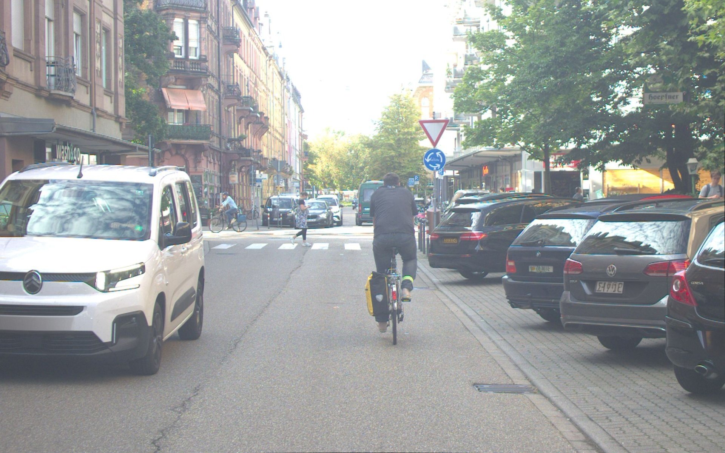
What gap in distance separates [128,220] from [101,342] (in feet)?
7.74

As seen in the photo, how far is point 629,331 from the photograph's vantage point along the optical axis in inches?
457

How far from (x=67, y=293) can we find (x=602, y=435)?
440cm

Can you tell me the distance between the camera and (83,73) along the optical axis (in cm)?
3555

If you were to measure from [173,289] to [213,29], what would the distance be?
58.5 meters

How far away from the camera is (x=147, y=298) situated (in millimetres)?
10549

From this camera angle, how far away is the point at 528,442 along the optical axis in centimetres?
835

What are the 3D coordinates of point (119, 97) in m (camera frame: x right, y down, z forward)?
(-8.03, -4.13, 43.26)

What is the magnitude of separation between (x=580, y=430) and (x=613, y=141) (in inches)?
958

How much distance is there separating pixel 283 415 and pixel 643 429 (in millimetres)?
2508

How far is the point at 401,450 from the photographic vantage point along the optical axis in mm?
8041

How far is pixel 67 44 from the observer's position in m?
36.5

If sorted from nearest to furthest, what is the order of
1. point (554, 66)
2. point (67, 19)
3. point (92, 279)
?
point (92, 279)
point (554, 66)
point (67, 19)

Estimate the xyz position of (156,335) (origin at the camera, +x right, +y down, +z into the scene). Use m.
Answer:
(-1.67, 0.93, 10.63)

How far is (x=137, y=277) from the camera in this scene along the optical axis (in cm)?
1079

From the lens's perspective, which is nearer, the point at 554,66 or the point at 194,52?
the point at 554,66

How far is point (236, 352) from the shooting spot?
12865 millimetres

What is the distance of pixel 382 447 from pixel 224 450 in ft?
3.23

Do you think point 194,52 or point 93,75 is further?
point 194,52

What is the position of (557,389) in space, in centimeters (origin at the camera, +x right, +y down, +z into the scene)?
(165, 139, 1083)

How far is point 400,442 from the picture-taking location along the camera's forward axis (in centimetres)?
829

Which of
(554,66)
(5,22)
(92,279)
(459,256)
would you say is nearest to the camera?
(92,279)
